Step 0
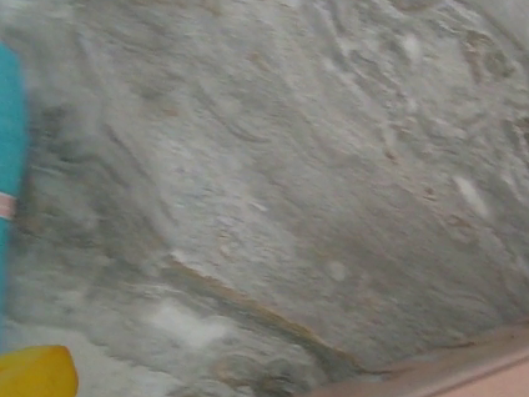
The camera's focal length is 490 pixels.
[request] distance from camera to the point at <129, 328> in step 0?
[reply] Approximately 0.220 metres.
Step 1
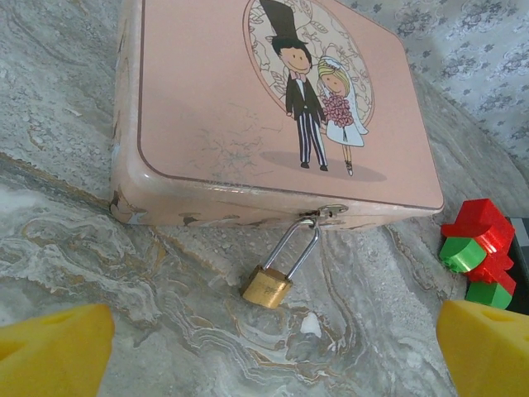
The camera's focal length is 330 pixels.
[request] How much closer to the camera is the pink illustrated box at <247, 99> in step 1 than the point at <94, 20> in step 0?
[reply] 0.076 metres.
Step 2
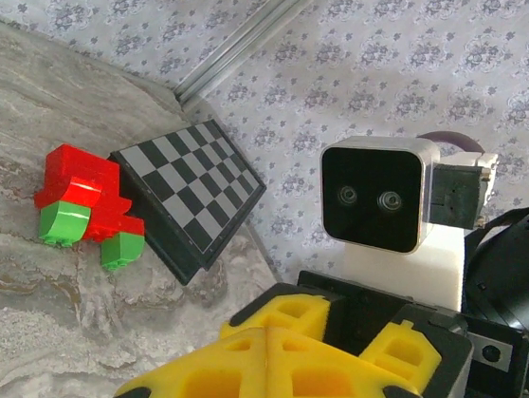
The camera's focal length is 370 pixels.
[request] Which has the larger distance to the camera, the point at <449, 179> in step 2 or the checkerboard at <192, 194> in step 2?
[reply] The checkerboard at <192, 194> in step 2.
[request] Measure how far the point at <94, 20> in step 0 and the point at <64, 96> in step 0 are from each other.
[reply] Approximately 0.047 metres.
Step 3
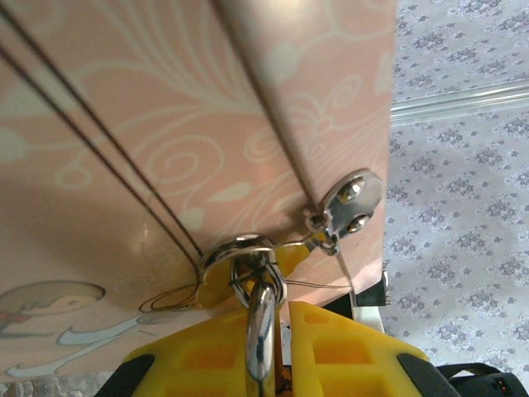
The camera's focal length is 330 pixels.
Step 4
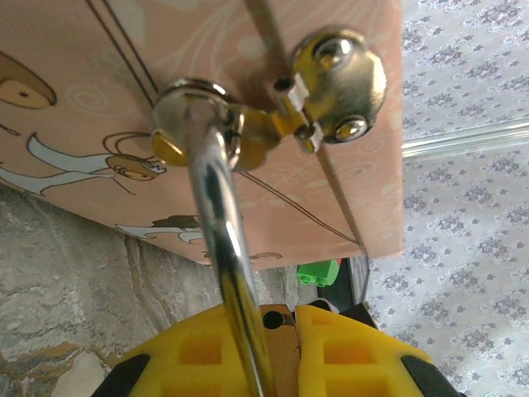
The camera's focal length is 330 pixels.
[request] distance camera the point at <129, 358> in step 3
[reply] Approximately 0.063 metres.
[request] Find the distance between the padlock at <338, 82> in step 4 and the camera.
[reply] Approximately 0.044 metres.
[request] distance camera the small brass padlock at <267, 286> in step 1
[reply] Approximately 0.227 metres.
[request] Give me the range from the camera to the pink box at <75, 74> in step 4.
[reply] Approximately 0.043 metres.
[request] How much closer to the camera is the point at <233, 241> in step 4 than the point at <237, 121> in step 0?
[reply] 0.226 metres.
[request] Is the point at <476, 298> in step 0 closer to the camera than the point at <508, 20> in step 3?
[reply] Yes.
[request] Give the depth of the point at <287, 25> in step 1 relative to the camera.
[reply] Approximately 0.220 metres.
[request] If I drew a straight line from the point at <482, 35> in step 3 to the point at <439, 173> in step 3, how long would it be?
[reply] Approximately 0.273 metres.
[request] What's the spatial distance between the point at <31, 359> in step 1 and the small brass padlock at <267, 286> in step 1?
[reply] Approximately 0.171 metres.
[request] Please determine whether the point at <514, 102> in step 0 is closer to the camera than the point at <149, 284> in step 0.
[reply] No.
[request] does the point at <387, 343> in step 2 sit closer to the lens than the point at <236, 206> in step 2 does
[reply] Yes.
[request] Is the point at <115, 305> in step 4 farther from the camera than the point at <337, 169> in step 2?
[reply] No.
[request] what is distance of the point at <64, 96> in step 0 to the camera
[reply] Approximately 0.240 metres.
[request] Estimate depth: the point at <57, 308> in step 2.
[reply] Approximately 0.315 metres.
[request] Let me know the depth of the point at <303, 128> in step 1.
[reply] Approximately 0.200 metres.
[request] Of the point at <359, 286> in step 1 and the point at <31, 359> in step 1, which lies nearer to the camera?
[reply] The point at <31, 359> in step 1.
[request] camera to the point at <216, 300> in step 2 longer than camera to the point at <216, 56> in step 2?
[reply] No.
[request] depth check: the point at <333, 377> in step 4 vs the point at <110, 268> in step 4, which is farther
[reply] The point at <110, 268> in step 4.
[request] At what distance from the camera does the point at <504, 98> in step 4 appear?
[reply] Approximately 0.634 metres.
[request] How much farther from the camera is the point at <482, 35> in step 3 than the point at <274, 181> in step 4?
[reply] 0.477 metres.
